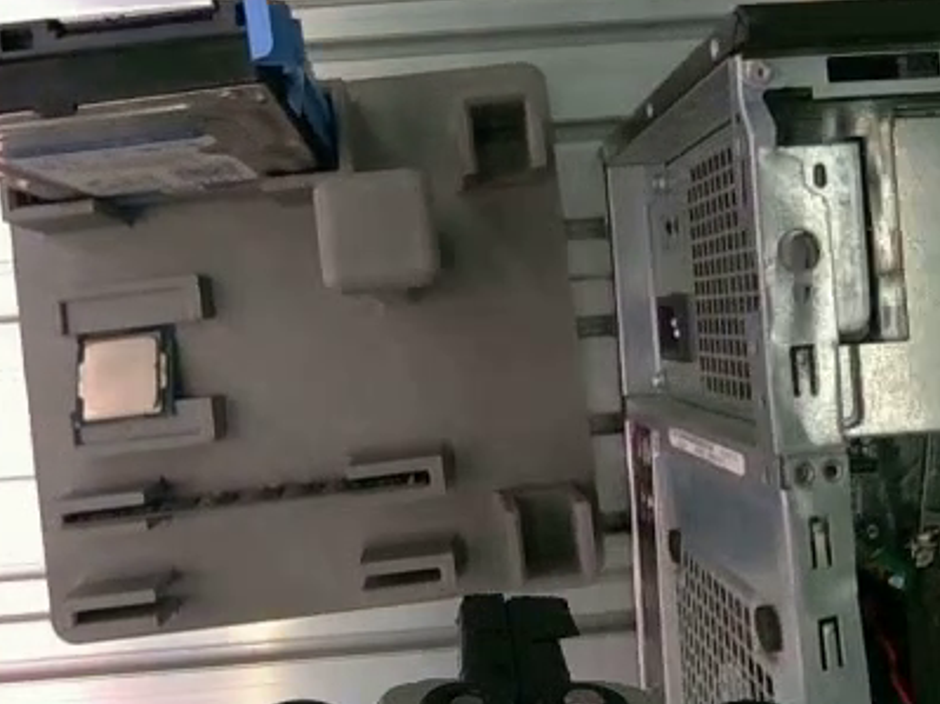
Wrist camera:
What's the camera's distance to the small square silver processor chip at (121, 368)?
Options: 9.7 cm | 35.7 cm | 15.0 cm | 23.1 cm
35.7 cm

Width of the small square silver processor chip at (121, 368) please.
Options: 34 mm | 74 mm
34 mm

